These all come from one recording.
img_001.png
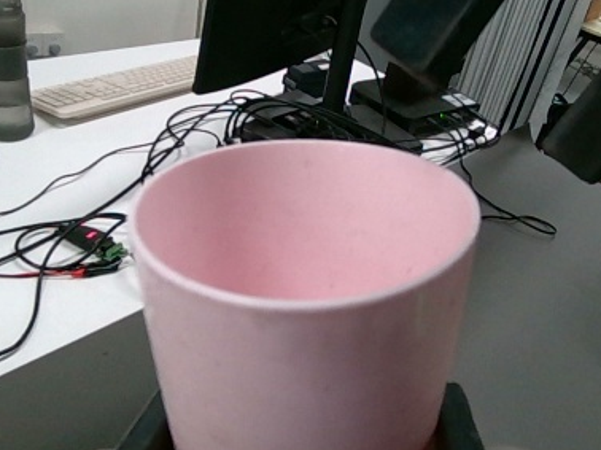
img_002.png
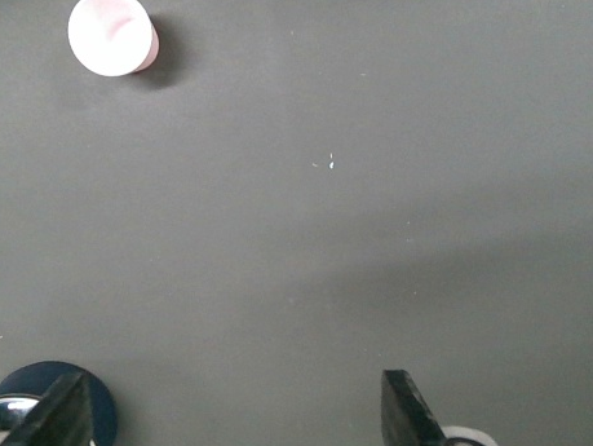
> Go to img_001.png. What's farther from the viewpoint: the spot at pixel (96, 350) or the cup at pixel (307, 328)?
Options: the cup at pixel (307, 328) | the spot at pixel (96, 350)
the spot at pixel (96, 350)
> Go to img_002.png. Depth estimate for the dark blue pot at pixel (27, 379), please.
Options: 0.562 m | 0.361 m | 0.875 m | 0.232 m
0.562 m
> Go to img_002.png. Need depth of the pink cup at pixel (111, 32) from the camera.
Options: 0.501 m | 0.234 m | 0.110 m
0.501 m
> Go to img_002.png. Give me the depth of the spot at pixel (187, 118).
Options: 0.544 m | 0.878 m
0.544 m
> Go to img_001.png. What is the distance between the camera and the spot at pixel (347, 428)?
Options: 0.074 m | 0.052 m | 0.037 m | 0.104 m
0.104 m
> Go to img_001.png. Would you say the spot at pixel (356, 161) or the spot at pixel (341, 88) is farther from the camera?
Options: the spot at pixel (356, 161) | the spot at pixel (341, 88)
the spot at pixel (341, 88)
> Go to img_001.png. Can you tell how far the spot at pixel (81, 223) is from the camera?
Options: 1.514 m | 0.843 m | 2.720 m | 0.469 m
0.843 m
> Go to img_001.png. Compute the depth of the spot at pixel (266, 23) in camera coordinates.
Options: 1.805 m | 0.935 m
0.935 m
